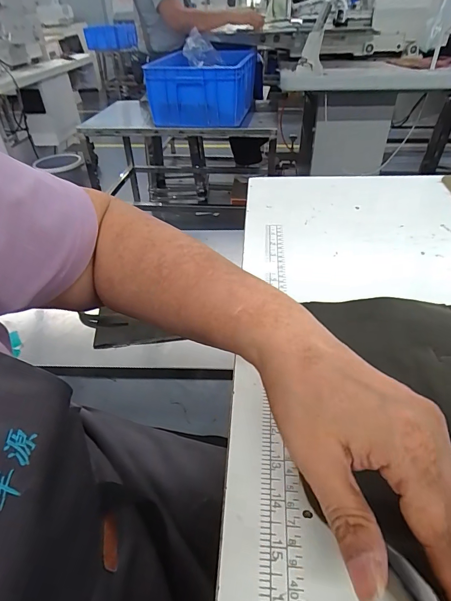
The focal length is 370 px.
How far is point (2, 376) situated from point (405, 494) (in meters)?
0.215

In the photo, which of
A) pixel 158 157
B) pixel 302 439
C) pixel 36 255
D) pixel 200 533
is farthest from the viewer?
pixel 158 157

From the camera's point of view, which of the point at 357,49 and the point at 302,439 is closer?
the point at 302,439

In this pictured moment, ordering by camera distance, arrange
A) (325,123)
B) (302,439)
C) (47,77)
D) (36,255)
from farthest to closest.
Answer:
(47,77), (325,123), (36,255), (302,439)

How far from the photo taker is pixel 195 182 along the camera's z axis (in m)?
2.283

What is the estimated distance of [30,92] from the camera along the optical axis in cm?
202.3

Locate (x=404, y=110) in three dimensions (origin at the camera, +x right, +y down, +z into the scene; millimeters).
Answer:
(842, -897, 1737)

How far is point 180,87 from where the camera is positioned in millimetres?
1358

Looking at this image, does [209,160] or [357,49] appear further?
[209,160]

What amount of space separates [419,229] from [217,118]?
1.205m

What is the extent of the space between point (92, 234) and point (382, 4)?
2.062m

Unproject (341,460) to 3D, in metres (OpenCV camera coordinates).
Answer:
(0.055, 0.076, 0.175)

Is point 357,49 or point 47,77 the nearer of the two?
point 357,49

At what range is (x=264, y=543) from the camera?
0.209 m

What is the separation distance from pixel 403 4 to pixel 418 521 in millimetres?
2277

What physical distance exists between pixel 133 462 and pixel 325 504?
29.1 centimetres

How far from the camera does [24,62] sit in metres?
2.108

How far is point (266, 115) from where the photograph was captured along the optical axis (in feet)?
5.500

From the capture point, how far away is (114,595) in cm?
30.4

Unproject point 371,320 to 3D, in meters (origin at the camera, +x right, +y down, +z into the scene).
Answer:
(0.134, 0.018, 0.340)

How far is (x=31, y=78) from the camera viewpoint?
1985 millimetres

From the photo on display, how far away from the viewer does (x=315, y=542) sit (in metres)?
0.209
